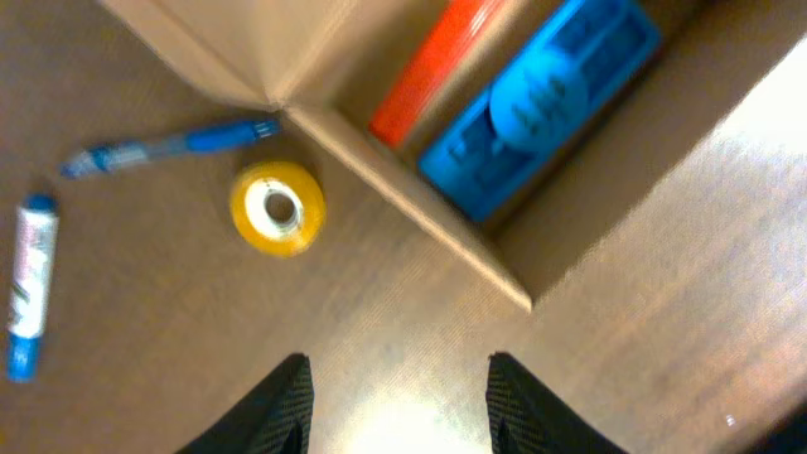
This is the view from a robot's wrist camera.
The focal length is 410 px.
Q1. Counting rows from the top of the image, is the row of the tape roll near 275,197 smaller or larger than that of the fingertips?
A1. Smaller.

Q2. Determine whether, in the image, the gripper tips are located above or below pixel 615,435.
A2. Above.

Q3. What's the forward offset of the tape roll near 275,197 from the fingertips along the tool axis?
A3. 177 millimeters.

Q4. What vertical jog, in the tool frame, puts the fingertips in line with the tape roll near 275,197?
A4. Down: 27 millimeters.

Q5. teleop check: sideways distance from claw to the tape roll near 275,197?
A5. Left: 83 millimeters.

